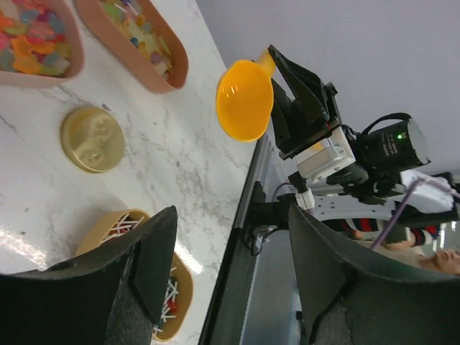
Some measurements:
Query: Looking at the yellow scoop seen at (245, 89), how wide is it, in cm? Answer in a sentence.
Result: The yellow scoop seen at (245, 89) is approximately 5.8 cm in width.
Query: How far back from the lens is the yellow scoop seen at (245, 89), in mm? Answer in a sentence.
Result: The camera sees the yellow scoop seen at (245, 89) at a depth of 285 mm.
